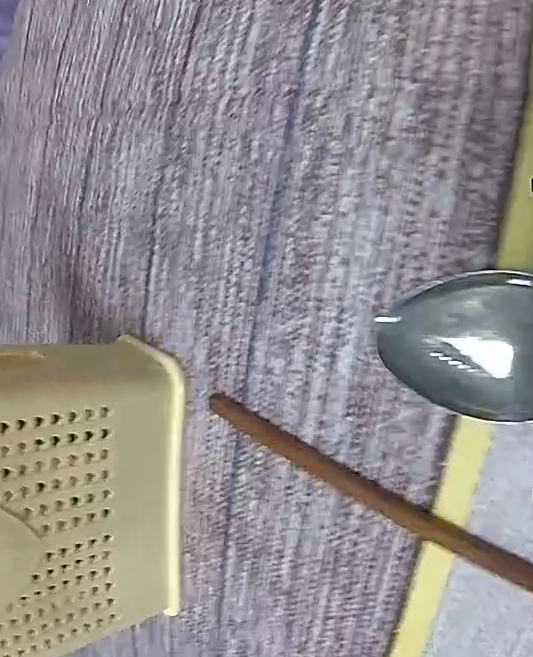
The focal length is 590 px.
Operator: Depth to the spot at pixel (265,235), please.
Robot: 20.4 cm
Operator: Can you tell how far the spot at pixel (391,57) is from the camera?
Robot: 16.0 cm
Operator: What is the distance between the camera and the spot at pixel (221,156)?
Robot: 22.2 cm
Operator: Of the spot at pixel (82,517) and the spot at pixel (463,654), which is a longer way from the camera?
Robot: The spot at pixel (82,517)
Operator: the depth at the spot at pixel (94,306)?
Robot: 30.8 cm
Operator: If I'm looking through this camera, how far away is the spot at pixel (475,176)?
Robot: 14.3 cm
